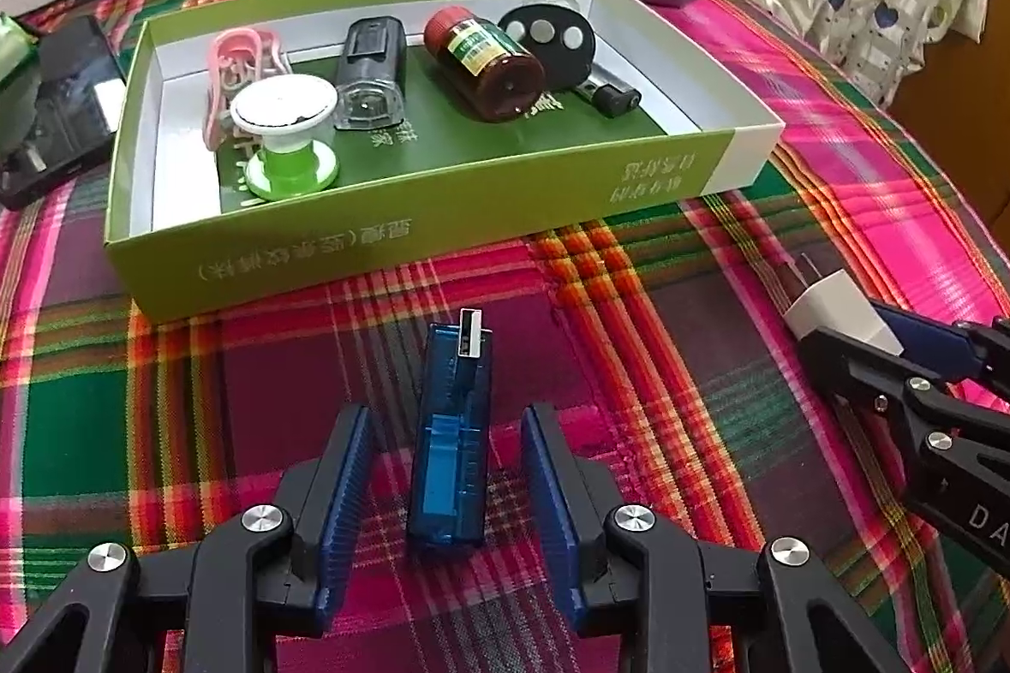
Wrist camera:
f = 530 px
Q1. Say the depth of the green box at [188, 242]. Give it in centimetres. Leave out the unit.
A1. 12.0

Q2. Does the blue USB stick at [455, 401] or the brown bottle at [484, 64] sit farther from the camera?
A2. brown bottle

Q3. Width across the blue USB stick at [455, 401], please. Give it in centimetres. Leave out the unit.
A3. 1.5

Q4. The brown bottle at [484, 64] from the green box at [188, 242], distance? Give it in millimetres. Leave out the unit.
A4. 124

